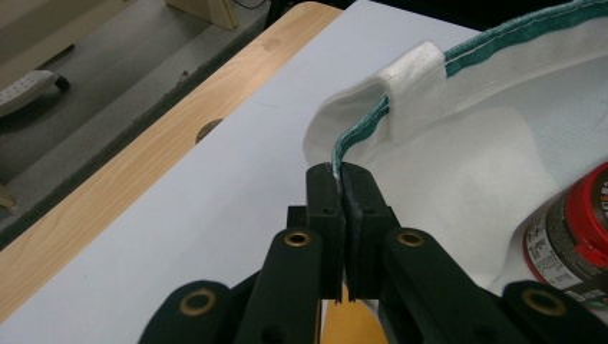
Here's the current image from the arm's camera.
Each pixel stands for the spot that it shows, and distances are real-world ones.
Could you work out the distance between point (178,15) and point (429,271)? about 1.917m
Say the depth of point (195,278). about 0.240m
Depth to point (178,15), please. about 1.634m
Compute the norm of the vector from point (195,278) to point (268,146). about 0.130m
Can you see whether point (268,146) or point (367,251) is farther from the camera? point (268,146)
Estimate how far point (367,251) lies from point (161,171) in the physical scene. about 0.302m
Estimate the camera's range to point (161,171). about 0.328m
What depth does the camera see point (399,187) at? about 0.163m
